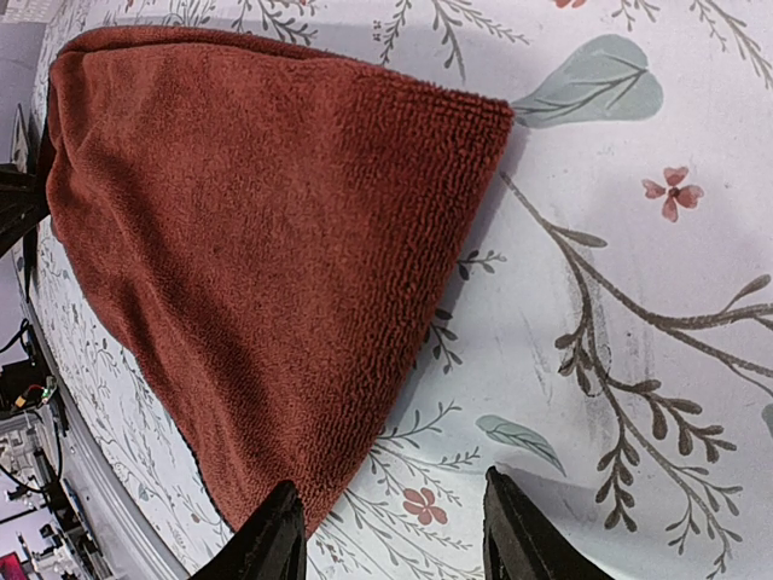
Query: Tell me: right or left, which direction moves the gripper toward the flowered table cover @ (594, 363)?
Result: right
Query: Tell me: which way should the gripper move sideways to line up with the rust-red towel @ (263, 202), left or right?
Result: left
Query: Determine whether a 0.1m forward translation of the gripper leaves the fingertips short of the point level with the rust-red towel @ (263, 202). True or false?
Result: False.
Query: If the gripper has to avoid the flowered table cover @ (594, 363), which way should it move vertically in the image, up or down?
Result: down
